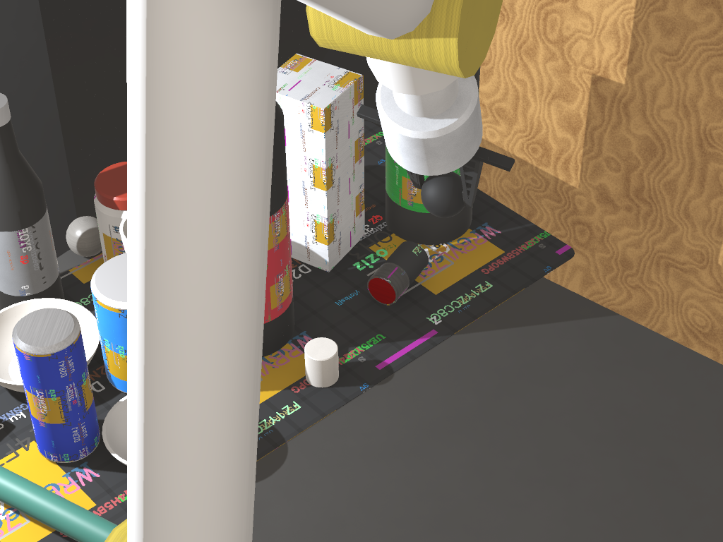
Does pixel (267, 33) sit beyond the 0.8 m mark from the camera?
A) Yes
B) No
B) No
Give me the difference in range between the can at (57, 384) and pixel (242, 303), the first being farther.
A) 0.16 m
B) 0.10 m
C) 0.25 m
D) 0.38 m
D) 0.38 m
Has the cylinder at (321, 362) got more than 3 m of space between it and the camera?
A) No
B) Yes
A) No
